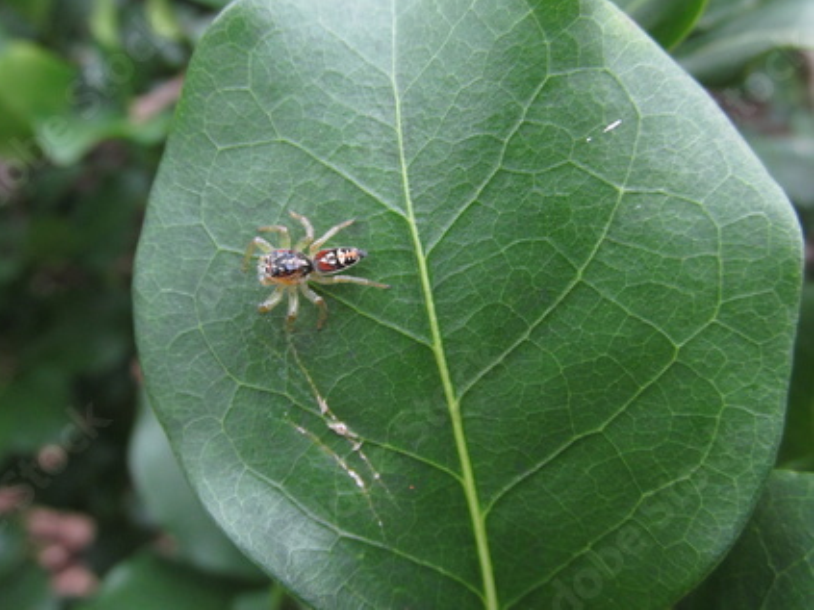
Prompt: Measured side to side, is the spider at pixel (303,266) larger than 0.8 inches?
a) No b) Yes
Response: a

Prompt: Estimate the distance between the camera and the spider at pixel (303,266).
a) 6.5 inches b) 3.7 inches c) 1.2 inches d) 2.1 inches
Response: b

